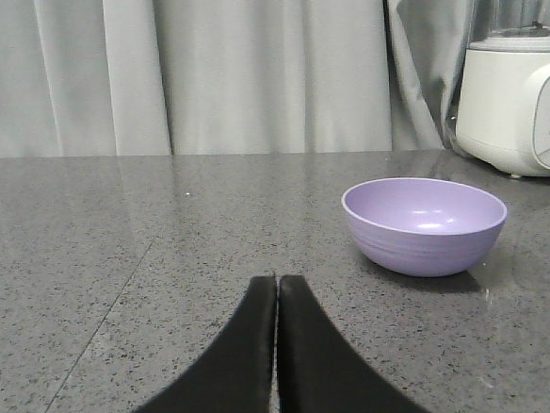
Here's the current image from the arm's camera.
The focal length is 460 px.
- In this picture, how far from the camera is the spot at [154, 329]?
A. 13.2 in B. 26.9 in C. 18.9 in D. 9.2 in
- A
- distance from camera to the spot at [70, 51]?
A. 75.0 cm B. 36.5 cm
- A
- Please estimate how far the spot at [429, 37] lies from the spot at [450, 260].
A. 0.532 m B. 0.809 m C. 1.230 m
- A
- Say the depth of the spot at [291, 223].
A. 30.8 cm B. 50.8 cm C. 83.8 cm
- B
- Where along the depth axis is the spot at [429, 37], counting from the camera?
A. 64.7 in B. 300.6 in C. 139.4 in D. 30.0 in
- D
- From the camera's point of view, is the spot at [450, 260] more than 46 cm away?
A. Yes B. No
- B
